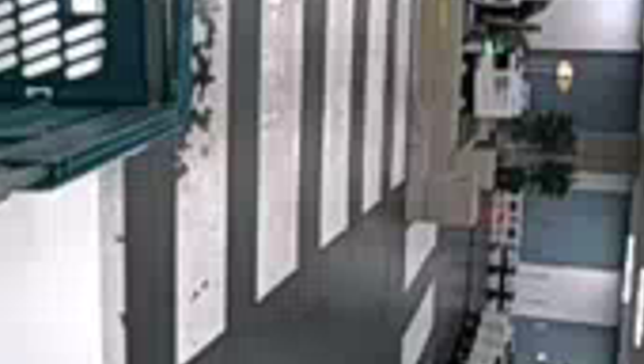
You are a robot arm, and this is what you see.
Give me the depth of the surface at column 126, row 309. Depth: 227.0 cm.
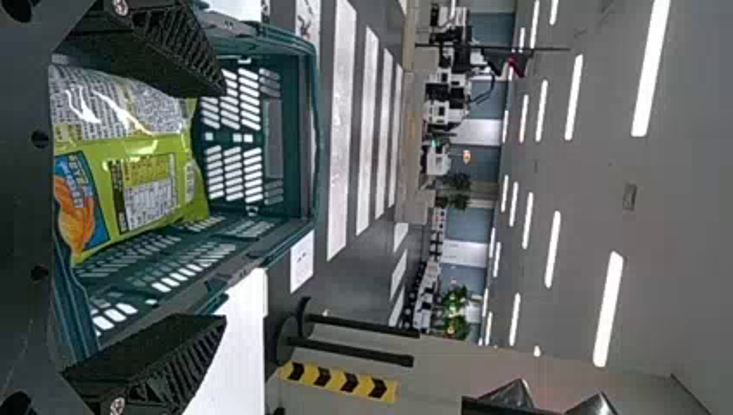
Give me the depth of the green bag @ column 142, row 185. Depth: 30.7 cm.
